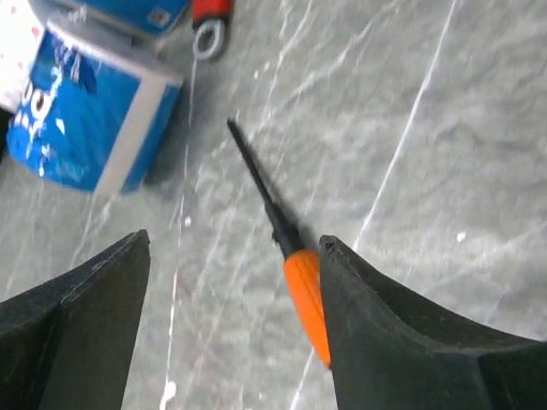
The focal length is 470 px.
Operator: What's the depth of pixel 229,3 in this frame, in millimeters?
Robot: 356 mm
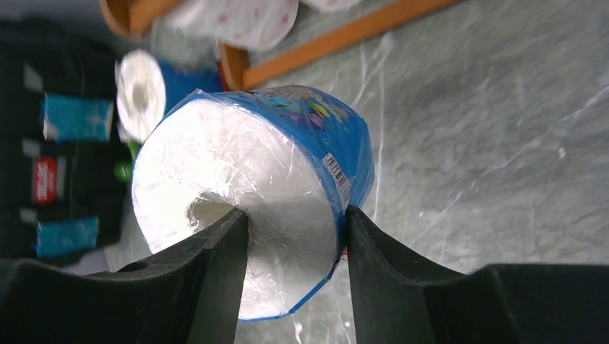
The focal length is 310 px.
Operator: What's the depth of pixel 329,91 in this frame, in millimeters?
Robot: 361 mm
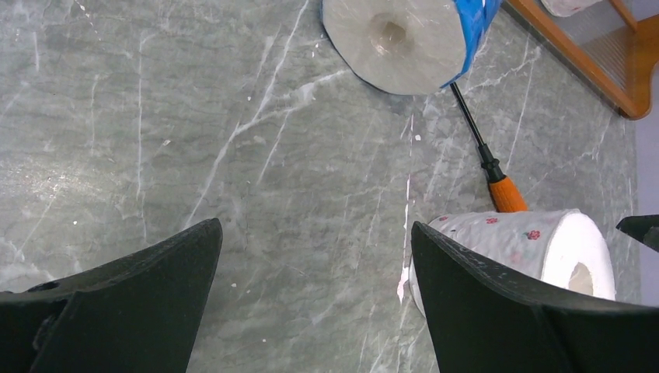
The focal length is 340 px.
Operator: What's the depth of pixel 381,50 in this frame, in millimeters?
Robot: 247 mm
